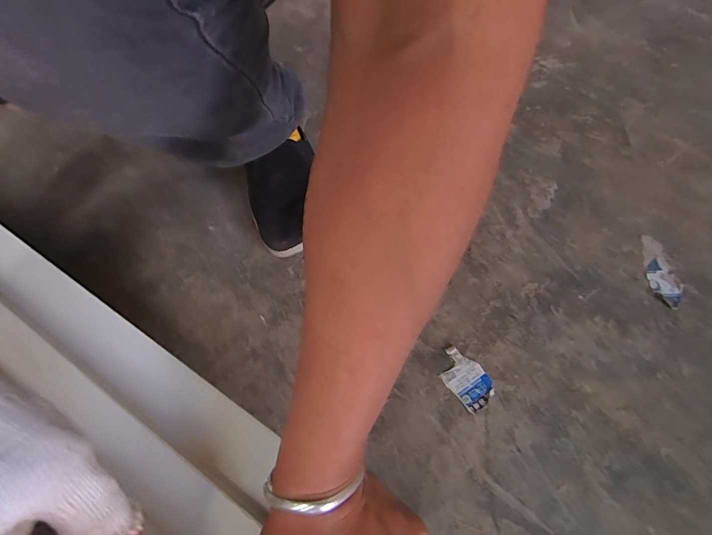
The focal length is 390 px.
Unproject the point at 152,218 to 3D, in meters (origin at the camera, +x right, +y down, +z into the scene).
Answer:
(-0.272, -0.065, 0.523)

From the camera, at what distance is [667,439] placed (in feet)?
1.396

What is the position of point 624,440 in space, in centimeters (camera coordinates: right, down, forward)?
(28.7, 18.5, 42.0)

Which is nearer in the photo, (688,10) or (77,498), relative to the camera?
(77,498)

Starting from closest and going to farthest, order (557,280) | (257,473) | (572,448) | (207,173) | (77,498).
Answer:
(77,498), (257,473), (572,448), (557,280), (207,173)

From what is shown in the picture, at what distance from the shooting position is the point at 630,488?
40.1 centimetres

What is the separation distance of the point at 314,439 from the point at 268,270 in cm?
31.4

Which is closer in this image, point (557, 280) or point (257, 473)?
point (257, 473)

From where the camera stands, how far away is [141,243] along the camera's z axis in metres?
0.505

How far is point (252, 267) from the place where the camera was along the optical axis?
0.497m

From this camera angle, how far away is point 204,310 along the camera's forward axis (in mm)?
470

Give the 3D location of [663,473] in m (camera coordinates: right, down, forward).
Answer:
(0.318, 0.212, 0.406)

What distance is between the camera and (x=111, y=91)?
177 millimetres

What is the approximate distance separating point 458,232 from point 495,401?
0.324 metres

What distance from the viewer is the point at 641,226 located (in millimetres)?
539

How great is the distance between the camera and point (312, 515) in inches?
8.70

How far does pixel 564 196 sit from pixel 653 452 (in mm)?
327

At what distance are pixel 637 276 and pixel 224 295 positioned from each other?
0.524m

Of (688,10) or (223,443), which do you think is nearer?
(223,443)

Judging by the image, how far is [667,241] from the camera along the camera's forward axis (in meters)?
0.533

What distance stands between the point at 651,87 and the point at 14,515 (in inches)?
34.80

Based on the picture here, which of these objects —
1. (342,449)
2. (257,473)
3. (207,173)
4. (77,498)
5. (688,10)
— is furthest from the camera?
(688,10)

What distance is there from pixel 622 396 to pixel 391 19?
18.53 inches
